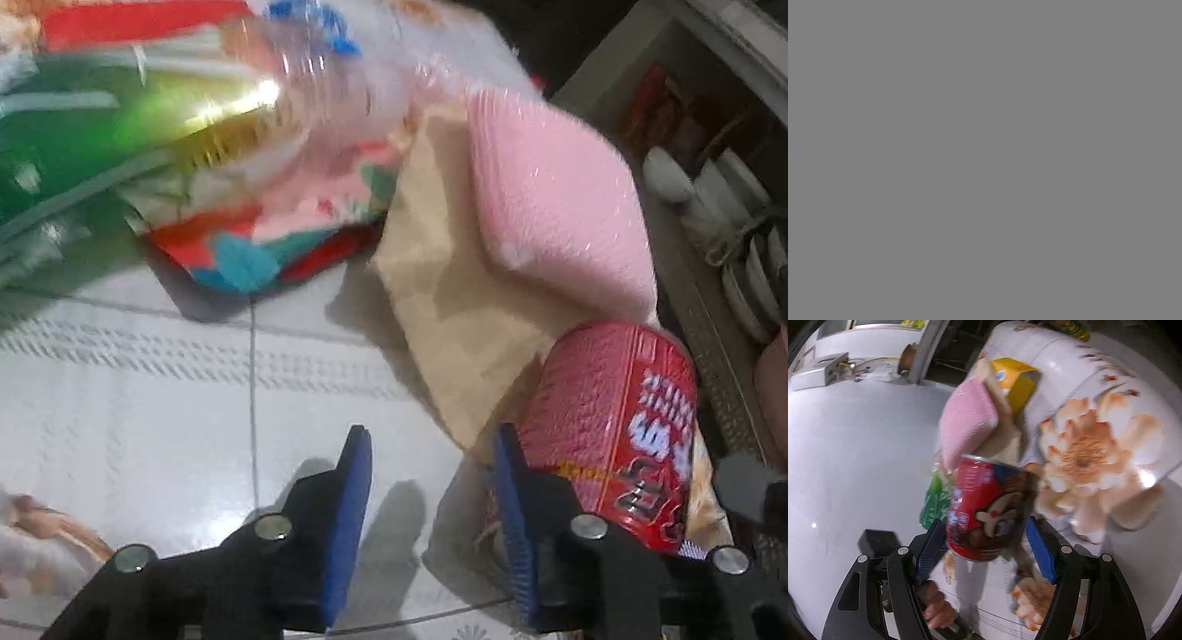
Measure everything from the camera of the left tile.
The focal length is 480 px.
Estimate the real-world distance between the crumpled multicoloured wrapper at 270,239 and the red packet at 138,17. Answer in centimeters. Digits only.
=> 17.2
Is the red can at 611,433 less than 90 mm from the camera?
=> No.
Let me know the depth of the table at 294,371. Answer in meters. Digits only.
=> 0.153
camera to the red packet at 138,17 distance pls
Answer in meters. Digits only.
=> 0.192
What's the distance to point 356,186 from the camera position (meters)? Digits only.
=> 0.203
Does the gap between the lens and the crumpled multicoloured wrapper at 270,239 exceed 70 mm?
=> Yes.
